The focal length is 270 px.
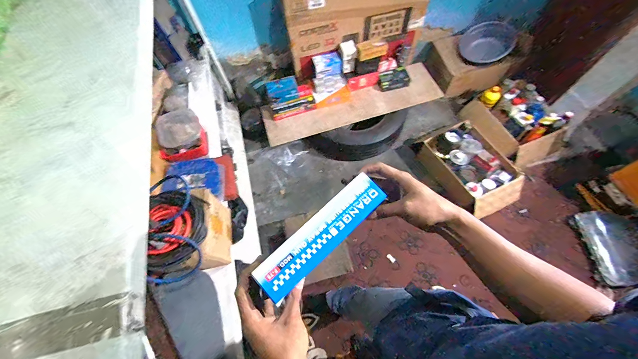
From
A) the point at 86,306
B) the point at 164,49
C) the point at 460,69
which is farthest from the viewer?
the point at 460,69

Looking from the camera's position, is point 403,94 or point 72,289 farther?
point 403,94

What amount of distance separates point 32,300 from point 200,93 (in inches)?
35.71

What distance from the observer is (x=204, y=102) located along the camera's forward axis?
1158 mm

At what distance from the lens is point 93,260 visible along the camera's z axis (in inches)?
18.11

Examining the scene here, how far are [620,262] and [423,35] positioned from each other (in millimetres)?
1510

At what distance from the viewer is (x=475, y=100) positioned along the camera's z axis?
1.639 meters

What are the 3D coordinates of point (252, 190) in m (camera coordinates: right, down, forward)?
(-0.389, 0.067, 1.570)

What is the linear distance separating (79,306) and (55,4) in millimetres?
984

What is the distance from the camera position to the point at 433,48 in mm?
1651

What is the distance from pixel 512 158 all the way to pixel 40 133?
6.789 feet

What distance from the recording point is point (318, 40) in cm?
142.7

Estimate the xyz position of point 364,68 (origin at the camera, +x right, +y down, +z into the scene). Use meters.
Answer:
(0.256, -0.633, 1.533)

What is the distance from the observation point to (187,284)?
74.6cm

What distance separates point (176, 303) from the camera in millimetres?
703

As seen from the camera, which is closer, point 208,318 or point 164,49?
point 208,318

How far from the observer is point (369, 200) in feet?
1.280

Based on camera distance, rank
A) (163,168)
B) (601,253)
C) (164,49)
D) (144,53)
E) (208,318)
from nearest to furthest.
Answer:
(144,53)
(208,318)
(163,168)
(164,49)
(601,253)

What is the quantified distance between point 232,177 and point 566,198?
5.636ft

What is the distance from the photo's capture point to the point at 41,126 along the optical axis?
0.580m

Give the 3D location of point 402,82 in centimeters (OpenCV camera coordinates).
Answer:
(51.1, -59.2, 165.2)

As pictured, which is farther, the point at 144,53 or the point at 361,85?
the point at 361,85

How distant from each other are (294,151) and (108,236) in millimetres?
1254
